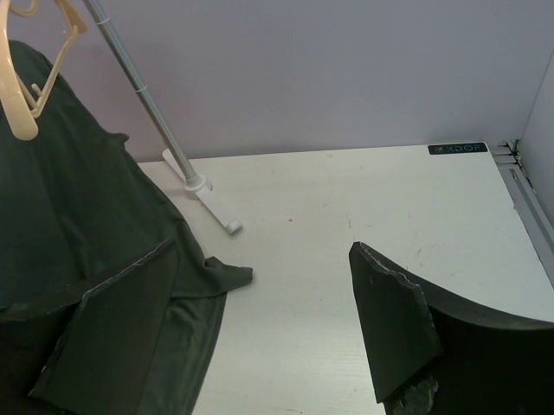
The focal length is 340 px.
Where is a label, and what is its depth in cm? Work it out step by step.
Pixel: (466, 147)
Edges: (429, 150), (486, 146)
Apparent span = √((486 − 429)² + (150 − 146)²) = 57 px
True span ≈ 11.2 cm
Depth = focal length × true span / apparent span = 340 × 11.2 / 57 = 66.8 cm
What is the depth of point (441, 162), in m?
0.68
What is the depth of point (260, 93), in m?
0.71
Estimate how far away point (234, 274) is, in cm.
55.8
